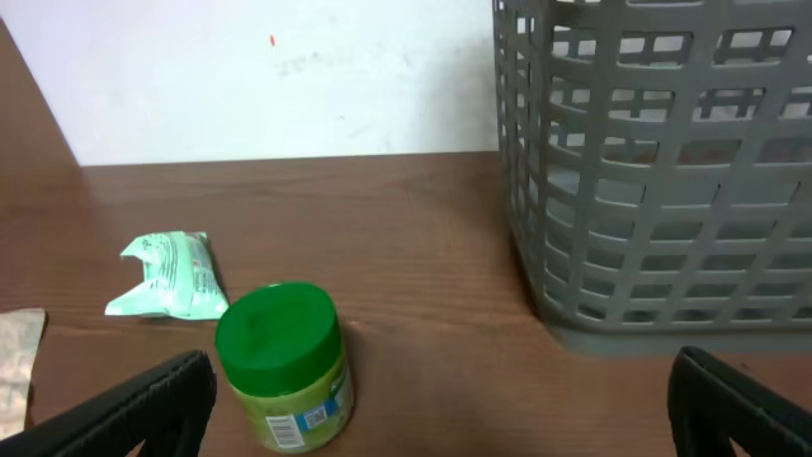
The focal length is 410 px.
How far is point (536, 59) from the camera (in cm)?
21.2
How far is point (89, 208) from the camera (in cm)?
53.4
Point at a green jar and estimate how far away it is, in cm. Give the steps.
Position in the image: (277, 340)
Edge pixels: (230, 383), (344, 354)
Size in pixels = √((344 - 230)² + (383 - 354)²) = 118 px
Physical size ≈ 6.0 cm
Depth = focal length × physical size / size in pixels = 410 × 6.0 / 118 = 20.8 cm
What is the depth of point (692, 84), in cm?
16.7
